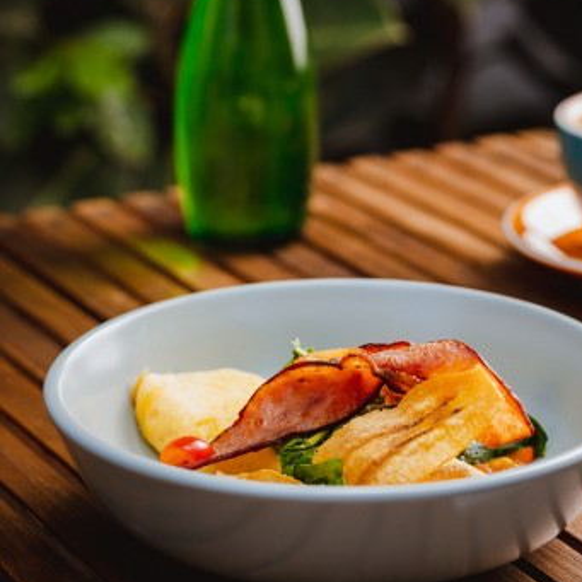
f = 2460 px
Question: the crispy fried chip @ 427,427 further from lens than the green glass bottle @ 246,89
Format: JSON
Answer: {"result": false}

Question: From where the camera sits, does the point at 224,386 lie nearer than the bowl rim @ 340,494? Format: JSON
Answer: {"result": false}

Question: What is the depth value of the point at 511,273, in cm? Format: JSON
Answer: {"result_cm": 122.6}

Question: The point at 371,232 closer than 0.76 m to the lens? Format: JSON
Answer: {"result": false}

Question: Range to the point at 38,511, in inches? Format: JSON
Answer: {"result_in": 36.8}

